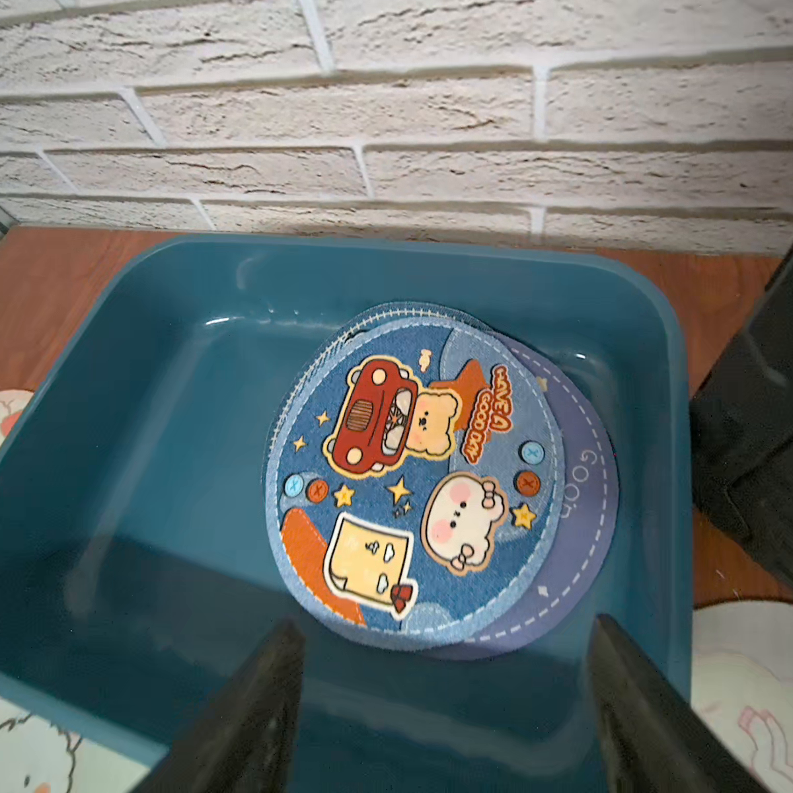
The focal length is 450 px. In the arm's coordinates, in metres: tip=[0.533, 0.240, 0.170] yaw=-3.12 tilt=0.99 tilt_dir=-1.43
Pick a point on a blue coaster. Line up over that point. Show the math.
Blue coaster: pixel (409, 535)
Spot straight below the gripper: (504, 653)
Offset right in the image ≈ -0.047 m
Offset up in the image ≈ 0.053 m
Image right, in the arm's axes = (cos(yaw), sin(yaw)) = (cos(-3.12), sin(-3.12)) = (-1.000, -0.022)
Image up, in the arm's axes = (-sin(yaw), cos(yaw)) = (0.022, -1.000)
Move = offset right × image right + offset up × image up = -0.047 × (-1.000, -0.022) + 0.053 × (0.022, -1.000) = (0.048, -0.052) m
New position = tip + move = (0.533, 0.240) + (0.048, -0.052) = (0.581, 0.188) m
Length of the move = √(0.048² + (-0.052)²) = 0.071 m
Already lined up (within 0.02 m)? 0.071 ≥ 0.02, so no
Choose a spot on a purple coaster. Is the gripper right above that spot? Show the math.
Purple coaster: pixel (589, 505)
Spot straight below the gripper: (504, 653)
Offset right in the image ≈ 0.050 m
Offset up in the image ≈ 0.066 m
Image right, in the arm's axes = (cos(yaw), sin(yaw)) = (cos(-3.12), sin(-3.12)) = (-1.000, -0.022)
Image up, in the arm's axes = (-sin(yaw), cos(yaw)) = (0.022, -1.000)
Move = offset right × image right + offset up × image up = 0.050 × (-1.000, -0.022) + 0.066 × (0.022, -1.000) = (-0.049, -0.067) m
New position = tip + move = (0.533, 0.240) + (-0.049, -0.067) = (0.484, 0.173) m
Length of the move = √((-0.049)² + (-0.067)²) = 0.083 m
Lined up (within 0.02 m)? 0.083 ≥ 0.02, so no
